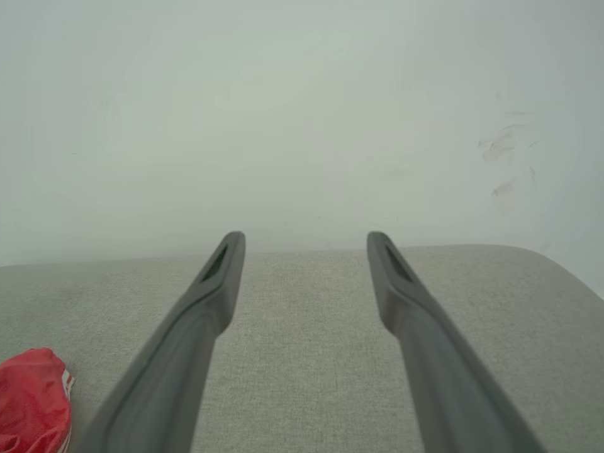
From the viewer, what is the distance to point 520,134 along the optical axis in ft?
1.818

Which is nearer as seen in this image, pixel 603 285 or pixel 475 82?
pixel 475 82

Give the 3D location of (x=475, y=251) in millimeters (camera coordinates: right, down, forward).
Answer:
(264, 38, 466)

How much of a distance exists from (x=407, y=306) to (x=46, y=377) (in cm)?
33.3

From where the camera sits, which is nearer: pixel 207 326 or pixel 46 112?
pixel 207 326

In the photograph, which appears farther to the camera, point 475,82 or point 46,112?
point 46,112

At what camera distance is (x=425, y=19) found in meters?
0.485

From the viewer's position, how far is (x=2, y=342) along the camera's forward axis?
1.162ft

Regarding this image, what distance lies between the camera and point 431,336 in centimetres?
7.2

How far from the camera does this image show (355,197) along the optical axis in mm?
626

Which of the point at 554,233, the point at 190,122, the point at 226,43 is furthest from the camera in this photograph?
the point at 554,233

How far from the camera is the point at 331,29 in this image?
0.499 meters

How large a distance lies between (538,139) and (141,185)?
78.4 centimetres

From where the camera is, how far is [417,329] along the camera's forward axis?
0.074m

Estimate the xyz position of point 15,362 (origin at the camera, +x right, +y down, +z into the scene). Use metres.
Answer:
(-0.259, 0.123, 0.266)

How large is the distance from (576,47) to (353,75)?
1.225ft

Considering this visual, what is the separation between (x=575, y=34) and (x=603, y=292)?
58.3 centimetres

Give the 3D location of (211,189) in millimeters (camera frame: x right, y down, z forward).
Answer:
(-187, -77, 636)

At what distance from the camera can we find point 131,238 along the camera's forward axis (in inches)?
27.65

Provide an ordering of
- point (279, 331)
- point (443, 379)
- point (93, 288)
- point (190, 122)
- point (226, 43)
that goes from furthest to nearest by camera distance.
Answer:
point (190, 122) > point (226, 43) > point (93, 288) > point (279, 331) > point (443, 379)

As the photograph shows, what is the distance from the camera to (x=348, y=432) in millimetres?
238

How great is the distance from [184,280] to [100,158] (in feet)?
1.216

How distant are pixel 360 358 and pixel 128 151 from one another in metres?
0.582
